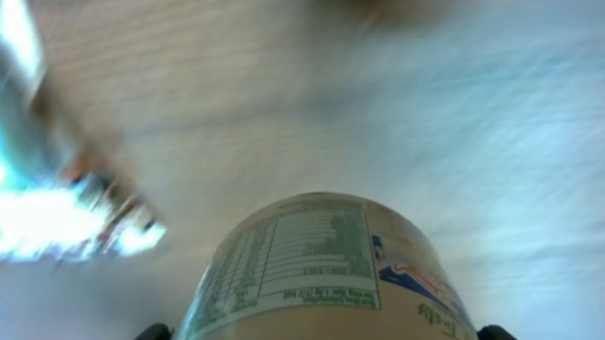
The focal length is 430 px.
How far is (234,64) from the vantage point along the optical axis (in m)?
0.173

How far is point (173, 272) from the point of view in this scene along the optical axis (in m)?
0.308

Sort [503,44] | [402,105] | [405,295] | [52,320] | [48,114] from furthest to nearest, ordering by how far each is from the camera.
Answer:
[52,320] → [48,114] → [402,105] → [503,44] → [405,295]

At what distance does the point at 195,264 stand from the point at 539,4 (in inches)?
9.69

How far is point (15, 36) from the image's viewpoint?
181 mm

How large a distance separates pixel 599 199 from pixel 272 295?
0.160m

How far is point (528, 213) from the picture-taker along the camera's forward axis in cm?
18.3

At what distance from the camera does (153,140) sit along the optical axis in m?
0.216

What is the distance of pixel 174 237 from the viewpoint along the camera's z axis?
274mm

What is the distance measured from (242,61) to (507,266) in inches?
6.39

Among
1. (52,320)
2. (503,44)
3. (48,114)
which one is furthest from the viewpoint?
(52,320)

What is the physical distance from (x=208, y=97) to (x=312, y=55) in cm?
5.2

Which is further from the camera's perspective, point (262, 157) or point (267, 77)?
point (262, 157)

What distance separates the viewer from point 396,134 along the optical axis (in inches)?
6.86

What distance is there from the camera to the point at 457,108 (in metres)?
0.158

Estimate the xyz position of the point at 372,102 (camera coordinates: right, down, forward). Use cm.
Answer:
(2.7, -2.6, 16.7)

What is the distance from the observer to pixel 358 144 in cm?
18.3

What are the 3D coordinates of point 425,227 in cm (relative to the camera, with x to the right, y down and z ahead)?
(6.1, 2.9, 20.8)

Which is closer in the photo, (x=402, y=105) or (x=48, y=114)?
(x=402, y=105)

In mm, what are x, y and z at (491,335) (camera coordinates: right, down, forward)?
(38, 33, 83)

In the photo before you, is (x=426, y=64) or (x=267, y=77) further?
(x=267, y=77)

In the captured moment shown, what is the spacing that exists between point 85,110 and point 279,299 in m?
0.181

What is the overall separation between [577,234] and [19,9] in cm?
25.1
